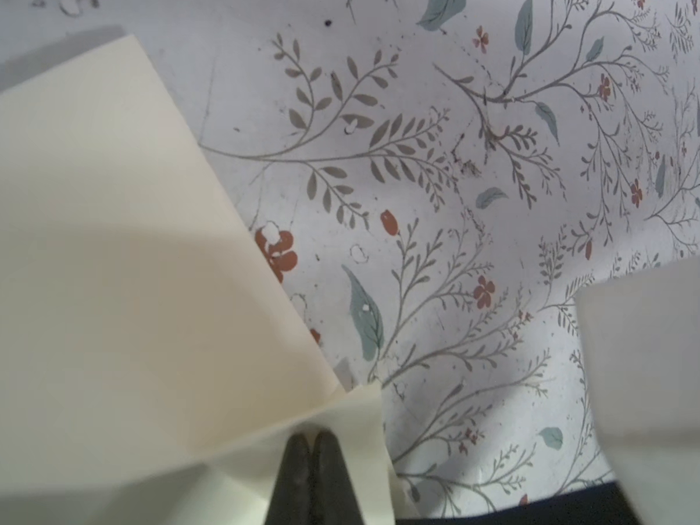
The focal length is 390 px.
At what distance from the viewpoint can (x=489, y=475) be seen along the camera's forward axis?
0.187 meters

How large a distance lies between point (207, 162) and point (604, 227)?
0.812 ft

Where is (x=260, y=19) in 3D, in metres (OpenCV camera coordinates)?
(-0.026, -0.065, 0.106)

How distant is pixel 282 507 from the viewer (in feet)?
0.245

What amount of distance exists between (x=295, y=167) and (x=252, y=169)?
1.4 cm

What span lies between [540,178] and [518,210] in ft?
0.085

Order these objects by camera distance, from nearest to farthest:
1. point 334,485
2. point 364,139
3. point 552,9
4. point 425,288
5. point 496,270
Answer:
point 334,485, point 364,139, point 425,288, point 496,270, point 552,9

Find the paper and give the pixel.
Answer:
(28, 279)

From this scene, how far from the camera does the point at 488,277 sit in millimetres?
181

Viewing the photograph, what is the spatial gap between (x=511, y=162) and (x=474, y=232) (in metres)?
0.043

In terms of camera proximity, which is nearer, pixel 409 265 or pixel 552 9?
pixel 409 265

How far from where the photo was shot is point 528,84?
0.642ft

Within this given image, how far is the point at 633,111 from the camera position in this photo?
279mm

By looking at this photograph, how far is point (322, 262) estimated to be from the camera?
12.4cm

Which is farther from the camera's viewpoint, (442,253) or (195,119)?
(442,253)

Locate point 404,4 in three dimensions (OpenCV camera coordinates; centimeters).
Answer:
(2.0, -9.0, 14.1)

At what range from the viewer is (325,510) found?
0.242ft

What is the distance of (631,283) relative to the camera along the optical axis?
0.066 m
